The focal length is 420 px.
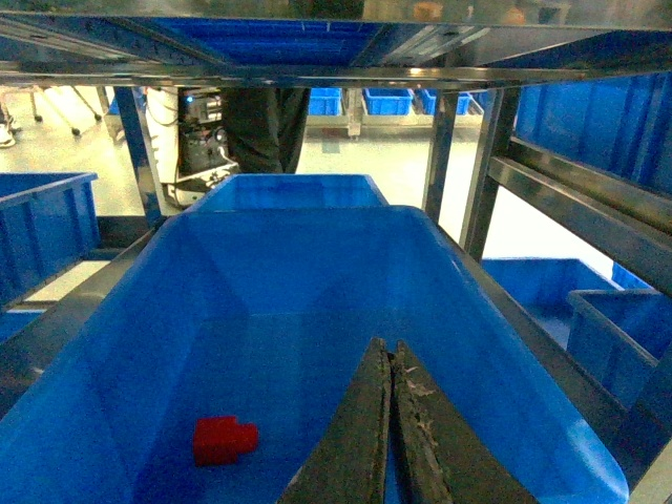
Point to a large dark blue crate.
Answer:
[294, 264]

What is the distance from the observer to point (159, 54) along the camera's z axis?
36.1 centimetres

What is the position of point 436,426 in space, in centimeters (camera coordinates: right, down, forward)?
(1.6, 2.8, 7.3)

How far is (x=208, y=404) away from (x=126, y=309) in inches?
6.28

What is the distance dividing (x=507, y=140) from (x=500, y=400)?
743 mm

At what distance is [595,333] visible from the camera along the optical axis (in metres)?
0.700

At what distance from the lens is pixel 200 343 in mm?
549

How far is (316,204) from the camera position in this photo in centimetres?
103.0

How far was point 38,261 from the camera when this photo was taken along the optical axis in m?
0.793

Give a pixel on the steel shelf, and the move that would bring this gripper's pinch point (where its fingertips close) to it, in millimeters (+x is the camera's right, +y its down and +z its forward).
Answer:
[477, 181], offset (300, -209, 860)

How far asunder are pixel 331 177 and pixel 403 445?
0.967m

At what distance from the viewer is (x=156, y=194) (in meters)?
0.958

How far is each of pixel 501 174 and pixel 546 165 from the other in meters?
0.116

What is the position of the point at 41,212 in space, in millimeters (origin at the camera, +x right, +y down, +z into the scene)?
(-556, -94, 783)

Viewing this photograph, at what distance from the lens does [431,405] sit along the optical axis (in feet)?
0.254

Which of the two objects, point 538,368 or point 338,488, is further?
point 538,368

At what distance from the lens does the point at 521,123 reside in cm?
91.9

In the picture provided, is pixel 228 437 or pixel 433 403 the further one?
pixel 228 437

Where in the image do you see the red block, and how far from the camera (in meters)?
(222, 439), 0.379 meters
